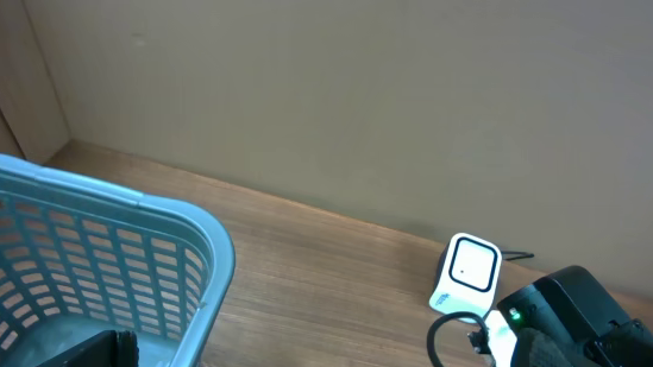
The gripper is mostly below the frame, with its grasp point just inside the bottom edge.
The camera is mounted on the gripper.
### The distance from the gripper fingertips to the basket at <77, 257> is what, in centimeters?
42.4 centimetres

